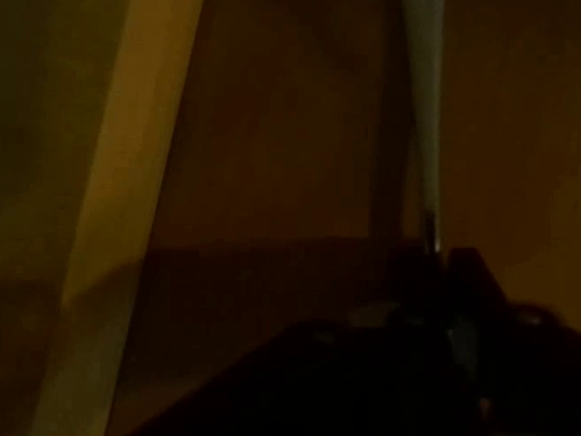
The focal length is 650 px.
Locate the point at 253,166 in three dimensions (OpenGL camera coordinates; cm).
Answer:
(-1.1, 1.5, -18.6)

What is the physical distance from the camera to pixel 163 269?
191 mm

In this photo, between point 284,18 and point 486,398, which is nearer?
point 486,398

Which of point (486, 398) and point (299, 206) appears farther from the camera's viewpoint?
point (299, 206)

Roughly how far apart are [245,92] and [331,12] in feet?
0.109

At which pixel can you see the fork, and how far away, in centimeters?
(427, 62), 17.1 centimeters

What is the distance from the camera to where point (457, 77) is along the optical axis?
0.577 feet

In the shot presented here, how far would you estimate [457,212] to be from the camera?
0.177m

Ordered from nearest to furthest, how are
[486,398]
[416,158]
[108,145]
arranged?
[486,398] → [108,145] → [416,158]

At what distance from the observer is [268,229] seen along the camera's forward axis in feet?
0.609

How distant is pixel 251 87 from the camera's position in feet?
0.608

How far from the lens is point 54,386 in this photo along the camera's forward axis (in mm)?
156

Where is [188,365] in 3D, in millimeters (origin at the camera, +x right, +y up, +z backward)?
(-30, -43, -191)

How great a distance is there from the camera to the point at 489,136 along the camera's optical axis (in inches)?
6.89

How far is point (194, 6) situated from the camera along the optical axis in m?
0.181

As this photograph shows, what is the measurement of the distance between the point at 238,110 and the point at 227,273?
4.7cm

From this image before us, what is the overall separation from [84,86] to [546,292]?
128 millimetres

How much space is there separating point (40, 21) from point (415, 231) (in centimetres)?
10.8
